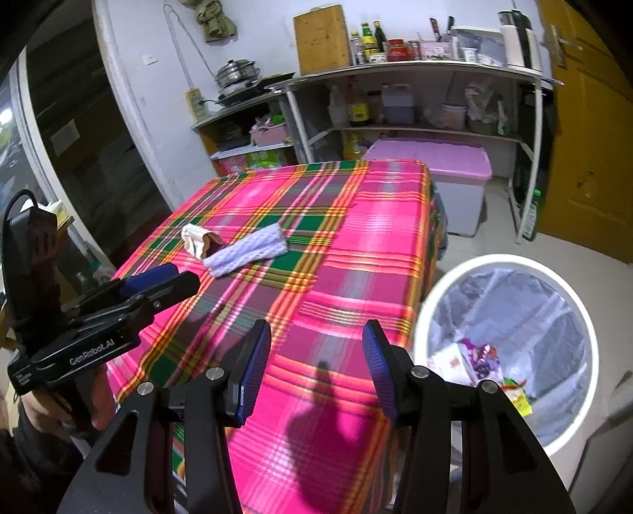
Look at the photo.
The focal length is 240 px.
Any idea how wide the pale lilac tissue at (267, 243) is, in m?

I'd put it at 0.032 m.

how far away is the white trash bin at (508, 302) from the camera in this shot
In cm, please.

About 25.0 cm from the camera.

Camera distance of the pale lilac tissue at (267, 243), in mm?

Around 298 mm.

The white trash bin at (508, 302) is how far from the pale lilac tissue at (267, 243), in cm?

Straight line: 33.5 cm.

